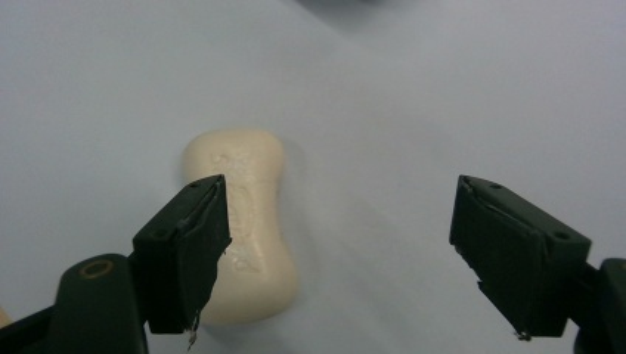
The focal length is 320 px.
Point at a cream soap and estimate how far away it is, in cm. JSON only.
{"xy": [247, 221], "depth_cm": 14.0}
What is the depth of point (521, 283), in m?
0.07
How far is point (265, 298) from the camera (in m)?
0.13
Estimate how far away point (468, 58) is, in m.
0.21
